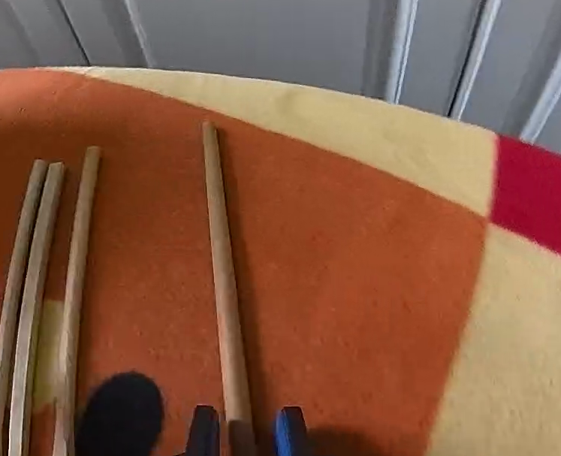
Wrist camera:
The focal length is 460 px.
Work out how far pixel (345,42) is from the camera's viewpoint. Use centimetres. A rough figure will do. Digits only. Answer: 44
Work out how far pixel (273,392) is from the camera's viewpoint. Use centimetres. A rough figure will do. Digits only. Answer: 13
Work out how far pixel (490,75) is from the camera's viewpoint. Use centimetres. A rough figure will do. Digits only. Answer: 42
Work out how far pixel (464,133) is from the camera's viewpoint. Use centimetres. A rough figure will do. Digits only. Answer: 18
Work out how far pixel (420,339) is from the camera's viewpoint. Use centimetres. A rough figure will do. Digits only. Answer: 14
